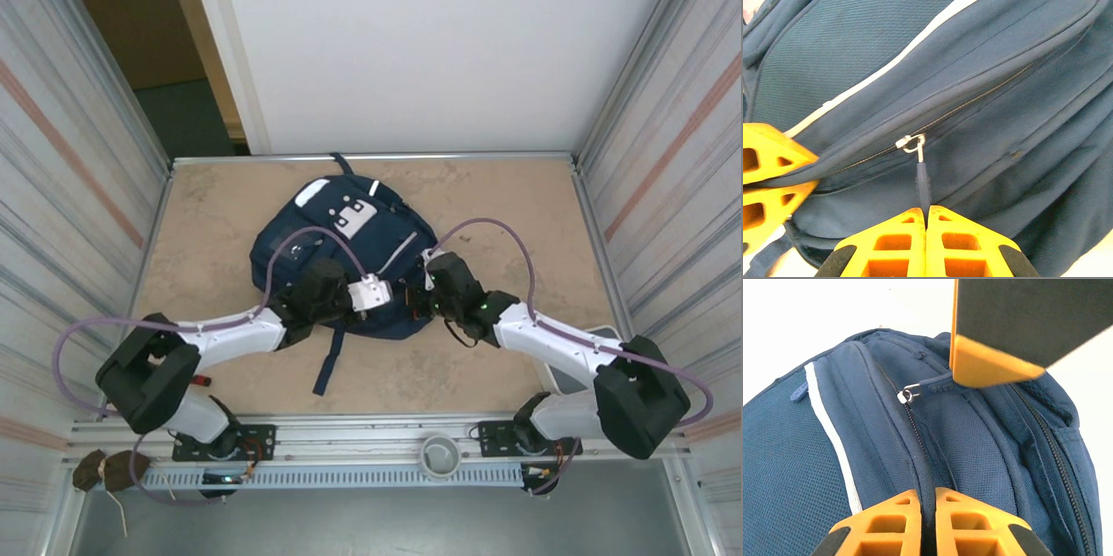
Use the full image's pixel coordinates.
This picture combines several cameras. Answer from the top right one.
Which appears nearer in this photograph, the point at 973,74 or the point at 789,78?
the point at 973,74

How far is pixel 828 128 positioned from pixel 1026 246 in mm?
119

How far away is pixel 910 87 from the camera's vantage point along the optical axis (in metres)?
0.107

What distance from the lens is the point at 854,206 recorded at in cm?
11.6

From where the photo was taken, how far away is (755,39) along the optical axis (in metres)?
0.161

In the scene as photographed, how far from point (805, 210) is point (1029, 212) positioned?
11.8 cm

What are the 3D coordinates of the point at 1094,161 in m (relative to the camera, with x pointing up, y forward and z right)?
(-0.012, 0.110, 0.082)

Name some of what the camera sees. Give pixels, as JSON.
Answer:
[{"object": "small silver ring", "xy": [910, 140]}]

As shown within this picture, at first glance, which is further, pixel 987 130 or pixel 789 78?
pixel 789 78

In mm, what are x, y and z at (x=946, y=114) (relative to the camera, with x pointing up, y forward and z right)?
(10, 100, 9)

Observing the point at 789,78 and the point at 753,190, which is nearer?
the point at 753,190

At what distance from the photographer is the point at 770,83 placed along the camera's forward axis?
5.72 inches

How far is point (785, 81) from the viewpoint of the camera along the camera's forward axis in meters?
0.141

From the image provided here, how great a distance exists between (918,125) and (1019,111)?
1.86 inches

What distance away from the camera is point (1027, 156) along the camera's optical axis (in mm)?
107

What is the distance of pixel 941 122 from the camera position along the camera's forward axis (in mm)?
102

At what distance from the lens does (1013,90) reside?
104 mm

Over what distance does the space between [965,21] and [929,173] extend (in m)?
0.071
